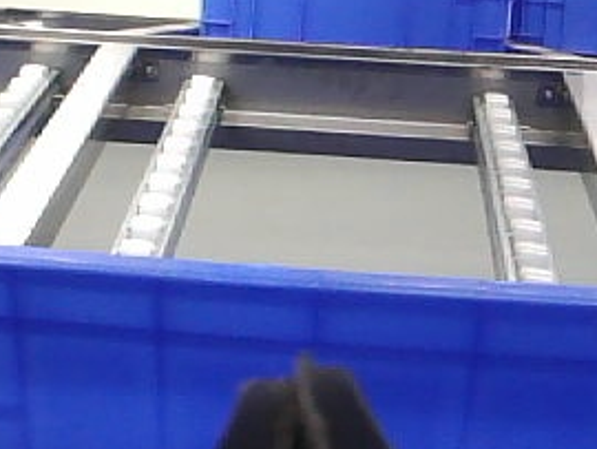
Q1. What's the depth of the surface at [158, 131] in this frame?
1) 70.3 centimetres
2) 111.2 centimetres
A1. 2

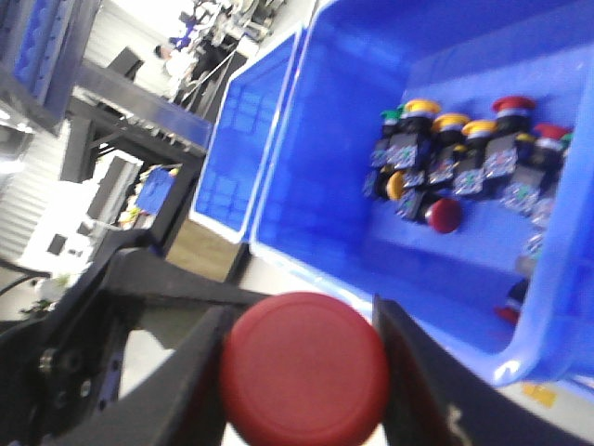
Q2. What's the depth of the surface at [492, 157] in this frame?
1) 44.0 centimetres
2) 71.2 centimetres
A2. 1

